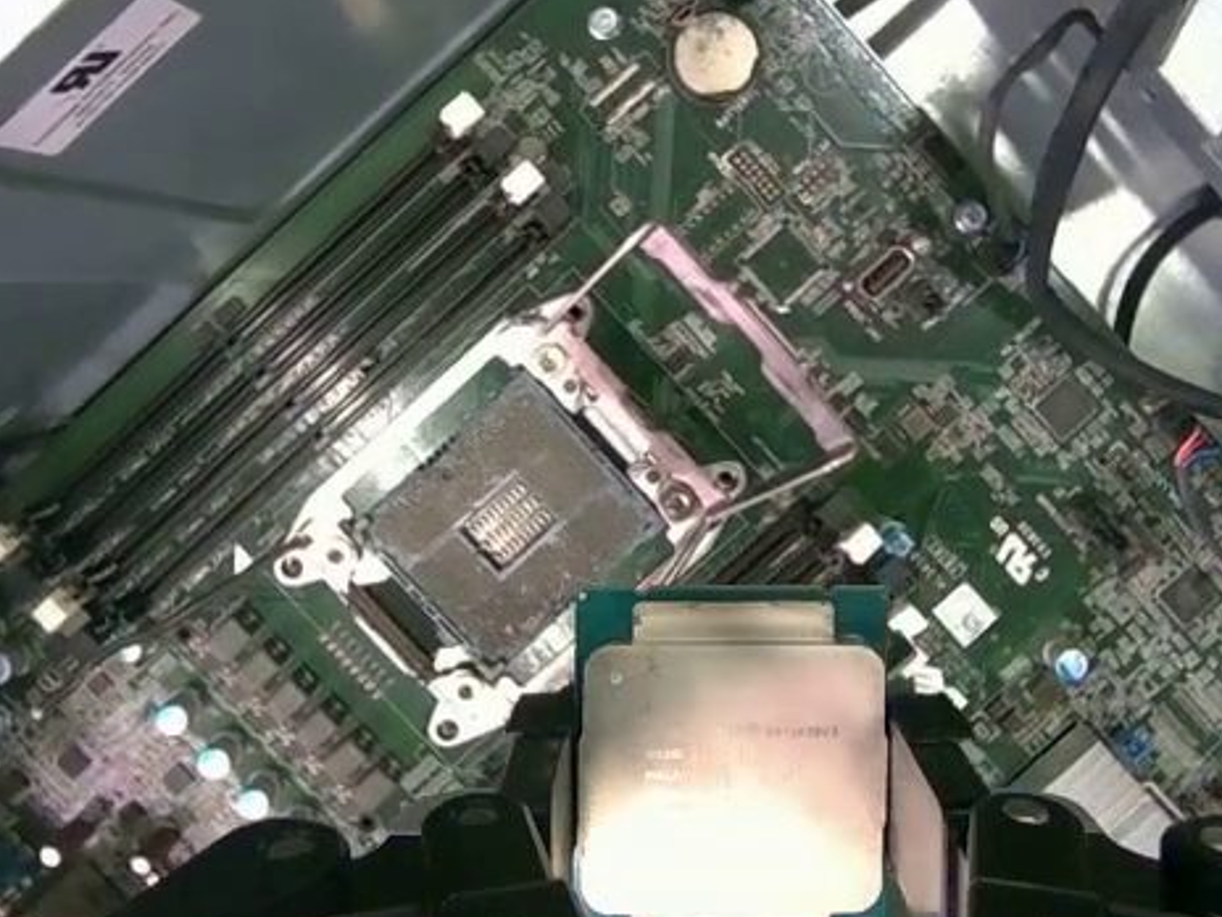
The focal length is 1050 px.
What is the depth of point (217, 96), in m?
0.176
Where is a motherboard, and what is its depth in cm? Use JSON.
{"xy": [659, 306], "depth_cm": 25.8}
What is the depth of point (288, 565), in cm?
25.9
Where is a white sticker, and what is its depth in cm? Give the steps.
Location: (114, 59)
Opposite edges: (19, 151), (176, 2)
Apparent size = √((176 - 19)² + (151 - 2)²) = 216 px
Real size ≈ 3.0 cm
Depth = focal length · real size / apparent size = 1050 · 3.0 / 216 = 14.6 cm
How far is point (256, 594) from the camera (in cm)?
25.9
